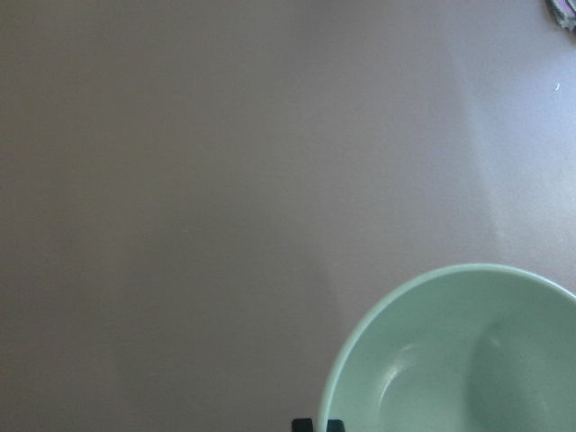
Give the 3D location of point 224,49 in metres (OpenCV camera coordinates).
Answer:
(-0.047, -0.125, 0.309)

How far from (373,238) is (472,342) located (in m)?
0.117

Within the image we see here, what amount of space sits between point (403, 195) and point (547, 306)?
0.493 feet

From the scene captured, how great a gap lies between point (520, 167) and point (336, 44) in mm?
200

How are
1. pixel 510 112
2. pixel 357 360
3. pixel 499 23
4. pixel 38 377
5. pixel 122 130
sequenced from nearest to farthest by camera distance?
pixel 357 360
pixel 38 377
pixel 122 130
pixel 510 112
pixel 499 23

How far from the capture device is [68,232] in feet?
0.801

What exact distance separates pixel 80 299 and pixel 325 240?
15.9 centimetres

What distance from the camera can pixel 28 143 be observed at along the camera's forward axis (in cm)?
24.9

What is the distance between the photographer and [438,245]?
0.327 meters

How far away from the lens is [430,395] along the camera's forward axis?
0.679 ft

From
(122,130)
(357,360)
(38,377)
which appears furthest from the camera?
(122,130)

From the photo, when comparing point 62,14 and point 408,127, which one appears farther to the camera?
point 408,127

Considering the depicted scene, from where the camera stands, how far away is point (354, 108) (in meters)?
0.334

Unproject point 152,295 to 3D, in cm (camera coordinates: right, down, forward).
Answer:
(-8.1, 4.6, 25.0)

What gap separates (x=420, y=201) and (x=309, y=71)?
135mm

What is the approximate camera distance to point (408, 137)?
0.345 metres

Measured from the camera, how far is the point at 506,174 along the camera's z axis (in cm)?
37.1

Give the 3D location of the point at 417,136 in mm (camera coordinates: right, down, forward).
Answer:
(107, -68, 348)

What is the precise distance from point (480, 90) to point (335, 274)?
9.18 inches

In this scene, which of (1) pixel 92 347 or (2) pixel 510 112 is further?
(2) pixel 510 112

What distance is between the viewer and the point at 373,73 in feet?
1.147

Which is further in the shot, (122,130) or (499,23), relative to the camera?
(499,23)

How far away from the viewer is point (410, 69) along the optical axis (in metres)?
0.365
